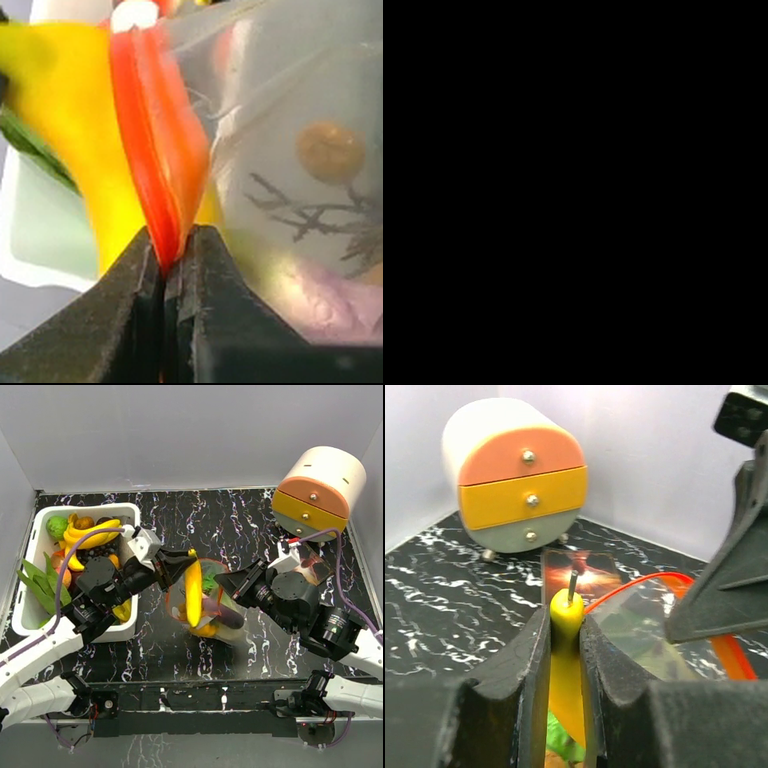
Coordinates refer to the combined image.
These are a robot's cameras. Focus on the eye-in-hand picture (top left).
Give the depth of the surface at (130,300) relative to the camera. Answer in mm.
106 millimeters
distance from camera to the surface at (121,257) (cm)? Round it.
13 centimeters
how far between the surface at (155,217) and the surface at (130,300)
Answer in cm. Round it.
3 centimeters
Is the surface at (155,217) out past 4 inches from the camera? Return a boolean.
true
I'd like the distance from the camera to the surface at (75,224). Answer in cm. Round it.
64 centimeters
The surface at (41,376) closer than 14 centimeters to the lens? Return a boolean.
true
